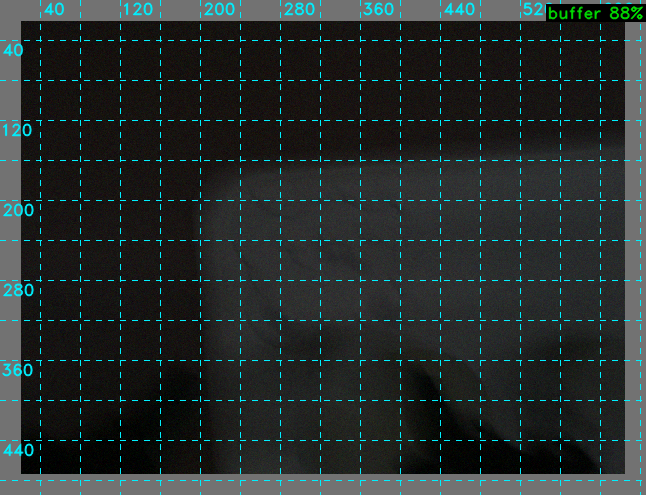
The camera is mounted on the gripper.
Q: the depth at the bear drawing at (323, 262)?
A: 21.8 centimeters.
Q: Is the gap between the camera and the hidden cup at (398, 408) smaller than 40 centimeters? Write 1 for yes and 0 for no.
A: 1
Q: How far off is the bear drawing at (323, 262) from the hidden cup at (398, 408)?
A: 9.8 centimeters.
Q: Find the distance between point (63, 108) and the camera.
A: 21.7 centimeters.
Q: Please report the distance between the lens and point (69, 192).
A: 21.6 centimeters.
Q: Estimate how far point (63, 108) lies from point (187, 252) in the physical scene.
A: 11.4 centimeters.
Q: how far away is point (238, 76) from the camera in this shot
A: 22.2 centimeters.
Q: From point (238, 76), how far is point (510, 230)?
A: 19.1 centimeters.
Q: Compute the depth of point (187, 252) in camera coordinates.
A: 21.8 centimeters.
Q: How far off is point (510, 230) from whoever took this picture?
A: 22.4 centimeters.
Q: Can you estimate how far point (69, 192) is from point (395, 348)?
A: 21.5 centimeters.
